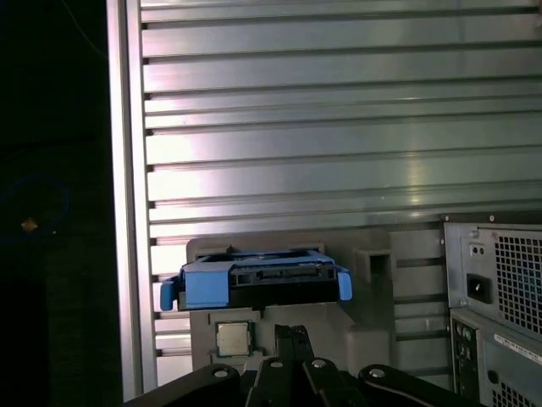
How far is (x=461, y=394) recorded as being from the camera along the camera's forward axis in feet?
1.11

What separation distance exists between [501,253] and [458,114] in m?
0.17

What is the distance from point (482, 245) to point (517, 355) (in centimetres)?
10.0

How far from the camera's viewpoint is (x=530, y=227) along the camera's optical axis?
0.844 ft

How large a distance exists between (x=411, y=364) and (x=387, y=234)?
143mm

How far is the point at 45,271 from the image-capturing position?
113.5 cm

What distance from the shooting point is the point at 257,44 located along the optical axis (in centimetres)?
36.9

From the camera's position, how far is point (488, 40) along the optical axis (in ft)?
1.23

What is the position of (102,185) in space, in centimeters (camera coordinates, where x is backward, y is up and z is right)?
(-114.9, 7.6, -58.3)

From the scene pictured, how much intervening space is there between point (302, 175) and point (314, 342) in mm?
177

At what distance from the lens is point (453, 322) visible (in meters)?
0.34

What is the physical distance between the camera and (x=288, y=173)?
0.37m

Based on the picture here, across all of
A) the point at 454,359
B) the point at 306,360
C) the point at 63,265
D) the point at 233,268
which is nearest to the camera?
the point at 306,360

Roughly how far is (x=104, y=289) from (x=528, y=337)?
46.29 inches

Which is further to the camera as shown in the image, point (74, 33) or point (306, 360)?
point (74, 33)

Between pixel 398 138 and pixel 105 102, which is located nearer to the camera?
pixel 398 138

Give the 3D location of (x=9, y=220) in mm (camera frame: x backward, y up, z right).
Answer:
(-1140, -44, -900)

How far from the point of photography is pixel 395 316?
36.3 cm

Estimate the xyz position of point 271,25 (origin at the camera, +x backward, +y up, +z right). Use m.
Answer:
(-0.370, 0.202, 0.000)

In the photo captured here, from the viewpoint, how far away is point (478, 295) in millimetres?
324

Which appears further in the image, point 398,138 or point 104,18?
point 104,18

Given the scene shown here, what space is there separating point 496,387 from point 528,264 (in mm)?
112

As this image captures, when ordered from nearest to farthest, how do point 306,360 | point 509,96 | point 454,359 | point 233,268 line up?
point 306,360 → point 233,268 → point 454,359 → point 509,96
